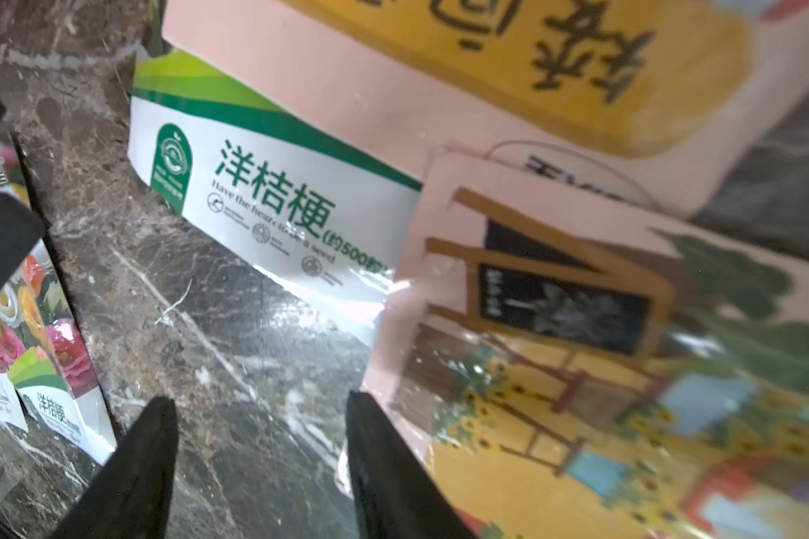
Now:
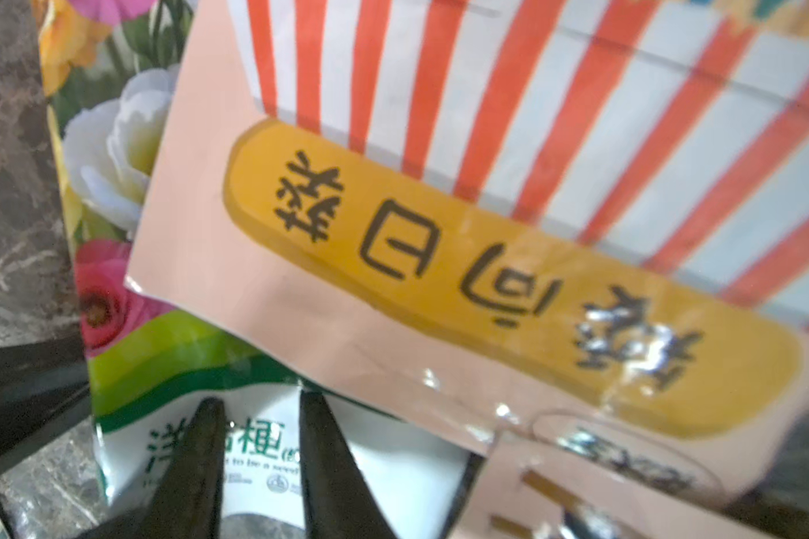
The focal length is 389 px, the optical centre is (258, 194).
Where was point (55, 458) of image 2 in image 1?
[115, 220]
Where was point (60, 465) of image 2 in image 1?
[119, 227]
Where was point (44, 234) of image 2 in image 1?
out of view
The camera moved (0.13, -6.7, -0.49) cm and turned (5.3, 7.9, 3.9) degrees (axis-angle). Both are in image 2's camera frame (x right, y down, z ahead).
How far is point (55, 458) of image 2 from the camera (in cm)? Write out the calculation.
In image 1: (115, 220)
Lens distortion: small, but non-square pixels can throw off triangulation
Depth by eye ≈ 15.0 cm
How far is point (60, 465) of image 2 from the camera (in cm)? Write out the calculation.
In image 1: (119, 227)
Lens distortion: small, but non-square pixels can throw off triangulation
Depth by eye ≈ 15.0 cm
